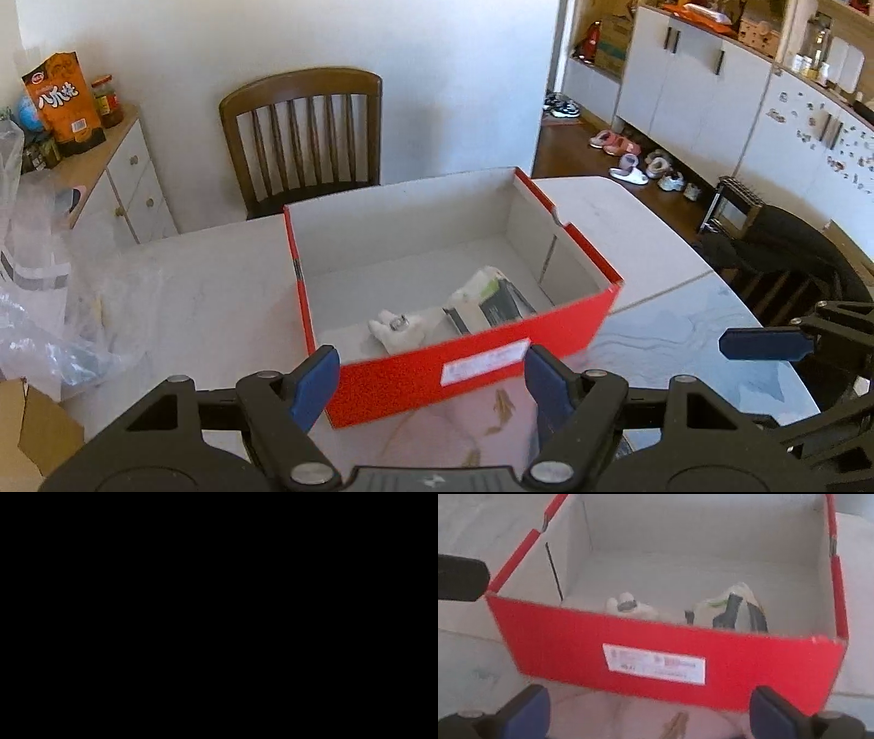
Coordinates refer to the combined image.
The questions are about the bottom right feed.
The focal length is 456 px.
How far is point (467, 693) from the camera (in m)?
0.409
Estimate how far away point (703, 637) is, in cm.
30.9
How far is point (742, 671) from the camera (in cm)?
32.6
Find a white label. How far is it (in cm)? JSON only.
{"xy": [653, 662], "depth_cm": 34.6}
